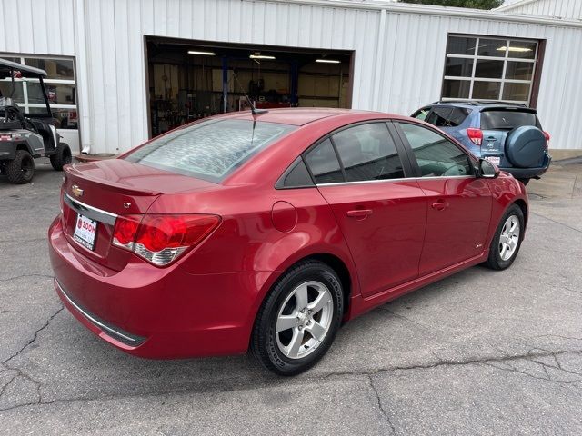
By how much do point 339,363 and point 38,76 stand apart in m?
9.11

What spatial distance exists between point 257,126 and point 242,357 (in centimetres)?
154

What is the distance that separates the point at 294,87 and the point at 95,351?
22003 millimetres

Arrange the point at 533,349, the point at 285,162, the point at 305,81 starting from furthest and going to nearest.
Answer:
1. the point at 305,81
2. the point at 533,349
3. the point at 285,162

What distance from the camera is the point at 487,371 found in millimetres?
2930

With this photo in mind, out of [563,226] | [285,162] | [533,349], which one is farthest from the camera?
[563,226]

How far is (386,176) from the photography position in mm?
3285

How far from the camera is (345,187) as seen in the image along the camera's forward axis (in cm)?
297

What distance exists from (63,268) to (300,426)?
64.9 inches

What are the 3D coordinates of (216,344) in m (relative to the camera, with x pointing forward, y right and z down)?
(2.45, -0.39, 0.67)

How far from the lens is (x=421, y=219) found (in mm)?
3438

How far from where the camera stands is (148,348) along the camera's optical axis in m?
2.33

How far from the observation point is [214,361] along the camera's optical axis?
2967mm

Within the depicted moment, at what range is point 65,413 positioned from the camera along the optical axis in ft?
7.91

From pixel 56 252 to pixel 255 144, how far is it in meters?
1.39

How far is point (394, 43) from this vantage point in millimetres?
12391

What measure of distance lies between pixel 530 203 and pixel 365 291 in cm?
664

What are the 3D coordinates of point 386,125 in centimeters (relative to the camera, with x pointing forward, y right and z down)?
(346, 71, -69)

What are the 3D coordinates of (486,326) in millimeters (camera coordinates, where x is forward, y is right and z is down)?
(3551, 1497, 830)

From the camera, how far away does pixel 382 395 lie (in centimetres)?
265

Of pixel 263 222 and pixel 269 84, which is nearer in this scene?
pixel 263 222

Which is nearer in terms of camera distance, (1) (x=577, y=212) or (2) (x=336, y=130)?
(2) (x=336, y=130)

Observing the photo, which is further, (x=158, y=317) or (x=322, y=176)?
(x=322, y=176)
